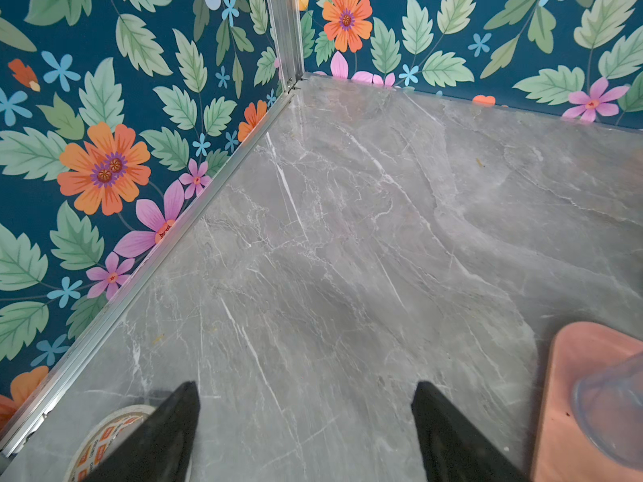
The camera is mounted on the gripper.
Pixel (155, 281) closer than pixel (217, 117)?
yes
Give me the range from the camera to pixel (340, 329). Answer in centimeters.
26.6 centimetres
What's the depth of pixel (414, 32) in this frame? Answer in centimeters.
42.7 centimetres
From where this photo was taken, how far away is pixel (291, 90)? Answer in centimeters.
50.8 centimetres
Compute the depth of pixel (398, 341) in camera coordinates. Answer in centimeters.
25.8 centimetres
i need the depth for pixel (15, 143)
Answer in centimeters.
22.7 centimetres
